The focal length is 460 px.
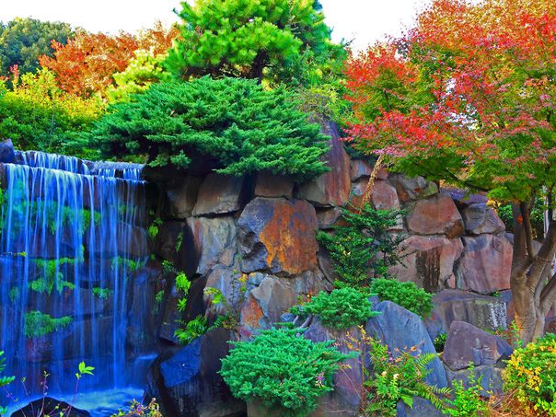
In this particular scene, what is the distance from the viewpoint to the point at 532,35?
5.50 metres

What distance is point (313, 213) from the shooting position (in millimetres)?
8345

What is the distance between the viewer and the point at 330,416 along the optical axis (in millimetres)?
5380

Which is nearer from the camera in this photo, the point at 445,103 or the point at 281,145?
the point at 445,103

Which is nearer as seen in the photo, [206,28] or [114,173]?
[114,173]

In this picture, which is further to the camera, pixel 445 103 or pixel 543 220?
pixel 543 220

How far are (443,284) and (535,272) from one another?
9.19 feet

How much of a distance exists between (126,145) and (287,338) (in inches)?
154

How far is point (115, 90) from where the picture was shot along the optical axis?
12.7m

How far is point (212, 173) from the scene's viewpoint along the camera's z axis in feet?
26.6

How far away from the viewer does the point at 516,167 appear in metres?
5.30

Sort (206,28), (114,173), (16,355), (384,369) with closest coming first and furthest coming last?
(384,369) < (16,355) < (114,173) < (206,28)

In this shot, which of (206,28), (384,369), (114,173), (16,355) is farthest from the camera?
(206,28)

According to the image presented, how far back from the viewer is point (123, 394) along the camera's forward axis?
7116 mm

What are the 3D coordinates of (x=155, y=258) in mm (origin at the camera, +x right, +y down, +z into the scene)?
(-2197, 889, 8264)

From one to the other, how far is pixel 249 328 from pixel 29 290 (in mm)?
3325

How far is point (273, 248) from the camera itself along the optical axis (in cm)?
753

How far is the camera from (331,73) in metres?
12.9

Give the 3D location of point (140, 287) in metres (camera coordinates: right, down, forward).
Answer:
(-2.36, 1.36, 7.93)

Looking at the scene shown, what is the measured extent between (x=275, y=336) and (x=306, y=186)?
3.29 meters

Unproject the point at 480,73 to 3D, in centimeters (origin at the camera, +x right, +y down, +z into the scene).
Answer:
(249, -166, 555)

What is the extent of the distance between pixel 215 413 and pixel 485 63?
5.68 metres

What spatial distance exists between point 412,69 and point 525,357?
14.4 ft
